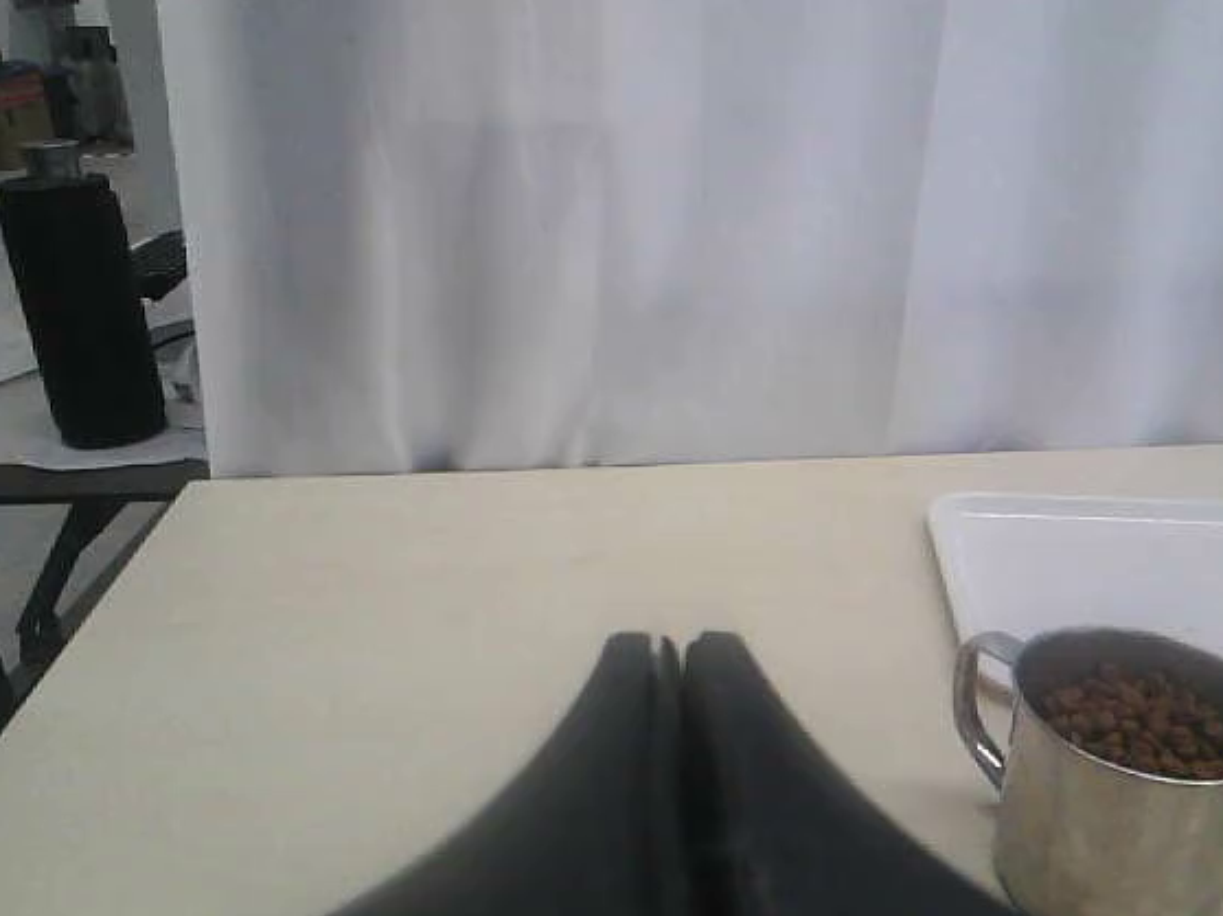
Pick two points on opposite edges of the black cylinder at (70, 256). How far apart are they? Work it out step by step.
True size ≈ 20.0 cm
Edges: (41, 144), (119, 446)
Size in the image = sqrt((119 - 41)^2 + (446 - 144)^2) = 312 px
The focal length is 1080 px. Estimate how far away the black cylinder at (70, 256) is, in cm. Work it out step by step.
Depth = focal length * true size / size in the image = 1080 * 20.0 / 312 = 69.2 cm
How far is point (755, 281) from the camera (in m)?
0.661
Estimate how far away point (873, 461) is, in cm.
71.3
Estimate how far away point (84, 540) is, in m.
0.889
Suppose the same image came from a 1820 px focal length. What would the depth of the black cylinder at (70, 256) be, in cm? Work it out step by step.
Depth = focal length * true size / size in the image = 1820 * 20.0 / 312 = 116.7 cm
